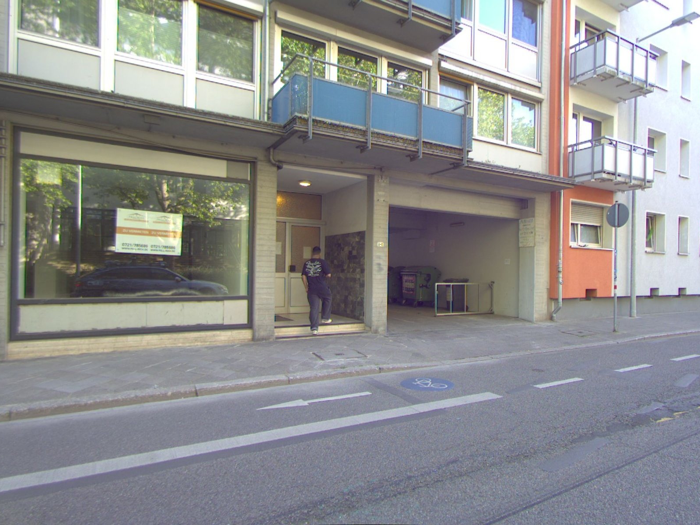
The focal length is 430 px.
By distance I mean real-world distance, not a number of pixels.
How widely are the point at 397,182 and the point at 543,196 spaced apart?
4.69m

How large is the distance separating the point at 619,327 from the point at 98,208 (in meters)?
17.8

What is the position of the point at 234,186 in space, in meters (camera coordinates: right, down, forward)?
(-2.35, -1.50, 8.96)

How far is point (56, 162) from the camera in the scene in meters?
7.24

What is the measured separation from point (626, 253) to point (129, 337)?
14.3 meters

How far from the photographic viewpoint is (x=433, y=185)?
1090 cm

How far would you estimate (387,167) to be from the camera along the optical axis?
963 centimetres

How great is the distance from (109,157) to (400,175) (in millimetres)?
5716

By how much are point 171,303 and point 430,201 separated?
6.42 m

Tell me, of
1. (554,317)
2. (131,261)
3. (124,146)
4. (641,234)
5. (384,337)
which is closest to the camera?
(124,146)

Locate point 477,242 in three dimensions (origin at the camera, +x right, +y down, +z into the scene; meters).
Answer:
(4.19, -0.64, 14.00)

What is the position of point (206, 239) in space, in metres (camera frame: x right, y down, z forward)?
(-4.06, -0.64, 12.46)

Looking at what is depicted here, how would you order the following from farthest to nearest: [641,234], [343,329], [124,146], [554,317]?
[641,234], [554,317], [343,329], [124,146]

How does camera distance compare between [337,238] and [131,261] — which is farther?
[131,261]

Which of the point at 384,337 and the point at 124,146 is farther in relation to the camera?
the point at 384,337

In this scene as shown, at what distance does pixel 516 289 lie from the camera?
1232 centimetres

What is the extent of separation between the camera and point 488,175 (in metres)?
10.4

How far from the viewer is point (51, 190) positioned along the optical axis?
11.2 metres

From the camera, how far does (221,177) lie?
8.10 m

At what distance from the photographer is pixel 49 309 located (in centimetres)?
693

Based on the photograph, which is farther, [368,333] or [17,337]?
[368,333]

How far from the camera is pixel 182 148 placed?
774 cm

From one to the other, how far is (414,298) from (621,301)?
685cm
